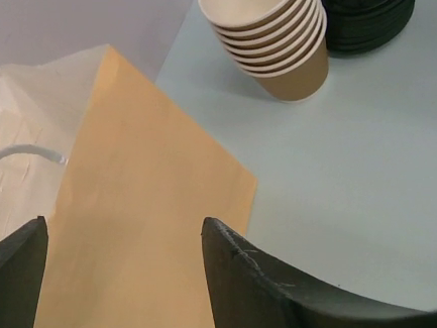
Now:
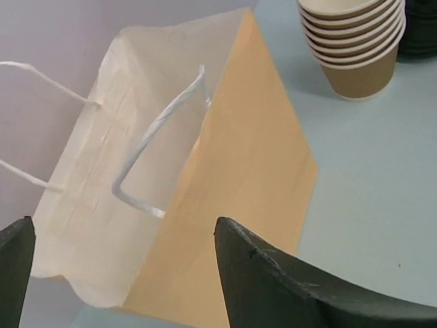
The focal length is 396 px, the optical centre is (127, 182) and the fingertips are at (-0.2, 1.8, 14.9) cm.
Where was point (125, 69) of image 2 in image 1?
[12, 107]
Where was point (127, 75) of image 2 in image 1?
[16, 113]
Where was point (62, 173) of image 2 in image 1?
out of view
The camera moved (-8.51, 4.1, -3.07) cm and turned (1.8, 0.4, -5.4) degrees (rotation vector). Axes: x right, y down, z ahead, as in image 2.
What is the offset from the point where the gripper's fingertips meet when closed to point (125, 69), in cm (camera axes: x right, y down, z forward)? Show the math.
Same point in image 1: (12, 107)
Lens distortion: small
With the camera's turn undone = (12, 107) rotated by (-1.8, -0.4, 5.4) degrees = (17, 109)
Parallax in x = 17 − 125 = -108 px
Pixels from centre = 17 − 127 = -110 px
Depth = (focal length × move right − pixels from centre × move ahead) ÷ parallax = (396 × (-8.51) − (-110) × (-3.07)) ÷ (-108) = (-3369.96 − 337.7) ÷ (-108) = -3707.66 ÷ (-108) = 34.3 cm
Right of the camera = (x − centre x) × depth ÷ focal length = (125 − 127) × 34.3 ÷ 396 = -0.2 cm
Down from the camera = (y − centre y) × depth ÷ focal length = (69 − 182) × 34.3 ÷ 396 = -9.8 cm
From the fingertips = (right, down, depth) − fingertips = (-0.2, -9.8, 34.3) − (-0.2, 1.8, 14.9) = (0.0, -11.6, 19.4) cm
Between the fingers? no
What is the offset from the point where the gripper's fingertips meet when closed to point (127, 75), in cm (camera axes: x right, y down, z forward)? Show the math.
Same point in image 1: (16, 113)
Lens distortion: small
With the camera's turn undone = (16, 113) rotated by (-1.8, -0.4, 5.4) degrees = (20, 115)
Parallax in x = 20 − 127 = -107 px
Pixels from centre = 20 − 127 = -107 px
Depth = (focal length × move right − pixels from centre × move ahead) ÷ parallax = (396 × (-8.51) − (-107) × (-3.07)) ÷ (-107) = (-3369.96 − 328.49) ÷ (-107) = -3698.45 ÷ (-107) = 34.6 cm
Right of the camera = (x − centre x) × depth ÷ focal length = (127 − 127) × 34.6 ÷ 396 = 0.0 cm
Down from the camera = (y − centre y) × depth ÷ focal length = (75 − 182) × 34.6 ÷ 396 = -9.3 cm
From the fingertips = (right, down, depth) − fingertips = (0.0, -9.3, 34.6) − (-0.2, 1.8, 14.9) = (0.2, -11.1, 19.7) cm
Between the fingers? no
